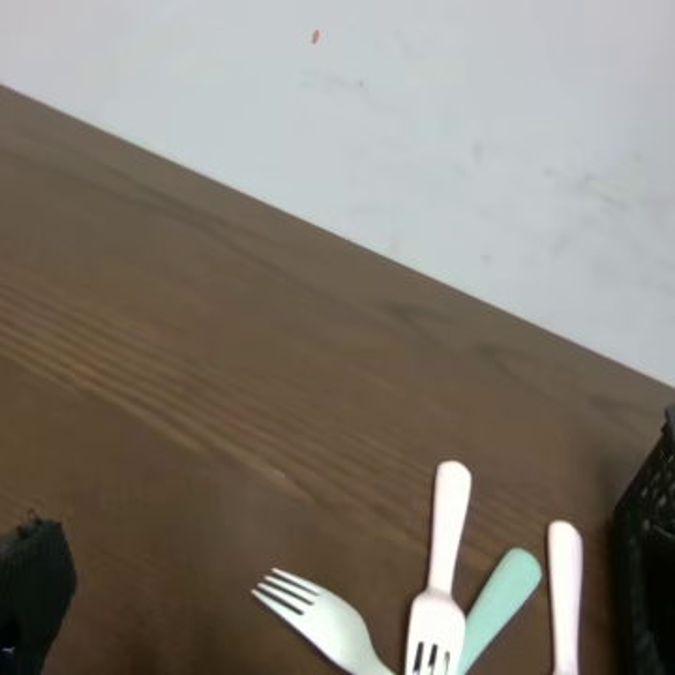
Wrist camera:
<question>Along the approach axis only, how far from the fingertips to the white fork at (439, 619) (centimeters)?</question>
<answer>roughly 13.8 cm</answer>
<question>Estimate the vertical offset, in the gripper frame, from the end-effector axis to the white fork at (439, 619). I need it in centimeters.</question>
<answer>down: 18.5 cm</answer>
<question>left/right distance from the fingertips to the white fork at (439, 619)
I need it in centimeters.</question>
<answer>right: 4.5 cm</answer>
